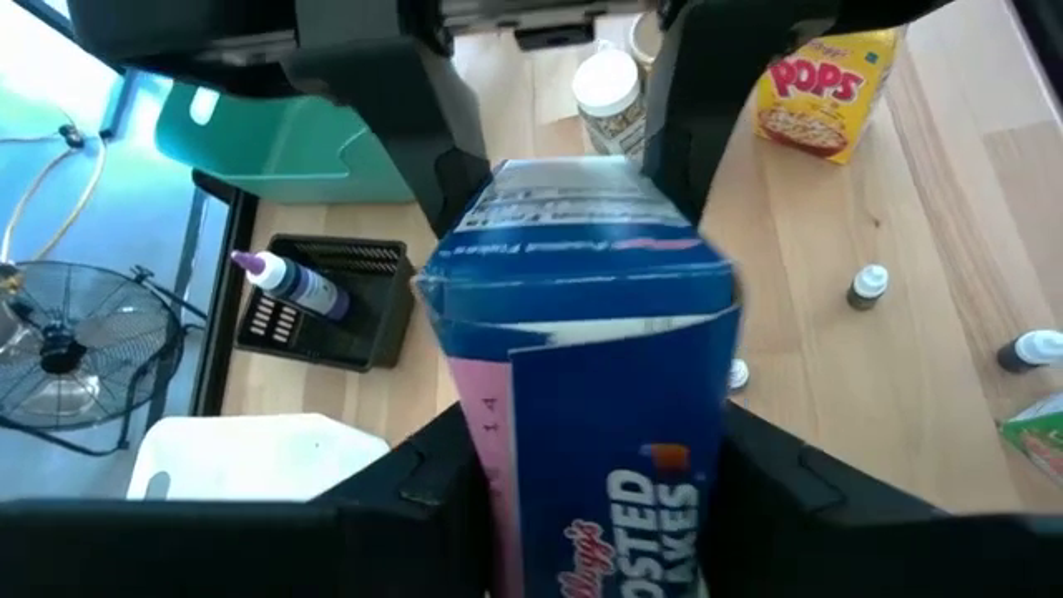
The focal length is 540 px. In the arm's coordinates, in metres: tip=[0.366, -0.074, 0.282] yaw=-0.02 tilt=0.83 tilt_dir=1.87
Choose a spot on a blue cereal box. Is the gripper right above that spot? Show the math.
Blue cereal box: pixel (577, 288)
Going straight down, the gripper lands at: (586, 398)
Offset right in the picture: about 0.012 m
Offset up in the picture: about -0.002 m
Picture right, in the arm's axes = (cos(yaw), sin(yaw)) = (cos(-0.02), sin(-0.02)) = (1.000, -0.020)
Picture up, in the arm's axes = (-sin(yaw), cos(yaw)) = (0.020, 1.000)
Move = offset right * picture right + offset up * picture up = 0.012 * (1.000, -0.020) + (-0.002) * (0.020, 1.000) = (0.012, -0.002) m
New position = tip + move = (0.366, -0.074) + (0.012, -0.002) = (0.378, -0.076) m
Length of the move = sqrt(0.012^2 + (-0.002)^2) = 0.012 m
Lined up (within 0.02 m)? 0.012 < 0.02, so yes
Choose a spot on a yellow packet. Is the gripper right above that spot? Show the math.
Yellow packet: pixel (821, 88)
Going straight down, the gripper lands at: (586, 398)
Offset right in the picture: about 0.118 m
Offset up in the picture: about 0.245 m
Picture right, in the arm's axes = (cos(yaw), sin(yaw)) = (cos(-0.02), sin(-0.02)) = (1.000, -0.020)
Picture up, in the arm's axes = (-sin(yaw), cos(yaw)) = (0.020, 1.000)
Move = offset right * picture right + offset up * picture up = 0.118 * (1.000, -0.020) + 0.245 * (0.020, 1.000) = (0.123, 0.243) m
New position = tip + move = (0.366, -0.074) + (0.123, 0.243) = (0.489, 0.169) m
Length of the move = sqrt(0.123^2 + 0.243^2) = 0.272 m
Lined up (within 0.02 m)? 0.272 >= 0.02, so no
